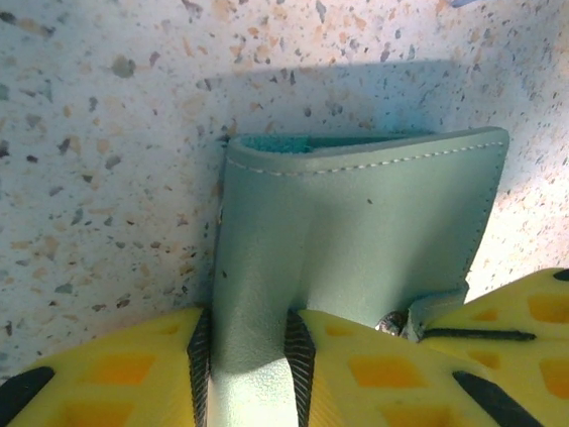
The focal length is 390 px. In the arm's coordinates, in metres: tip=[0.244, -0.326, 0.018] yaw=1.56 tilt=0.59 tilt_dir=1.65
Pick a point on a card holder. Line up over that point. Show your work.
Card holder: pixel (357, 235)
Spot straight below the gripper: (251, 328)
Offset right in the image: about 0.021 m
Offset up in the image: about 0.024 m
Image right, in the arm's axes = (cos(yaw), sin(yaw)) = (cos(1.56), sin(1.56)) = (0.011, 1.000)
Image up, in the arm's axes = (-sin(yaw), cos(yaw)) = (-1.000, 0.011)
Move = offset right * image right + offset up * image up = 0.021 * (0.011, 1.000) + 0.024 * (-1.000, 0.011) = (-0.024, 0.021) m
Target = tip + move = (0.244, -0.326) + (-0.024, 0.021) = (0.220, -0.305) m
Length of the move = sqrt((-0.024)^2 + 0.021^2) = 0.032 m
Already lined up (within 0.02 m)? 0.032 >= 0.02, so no
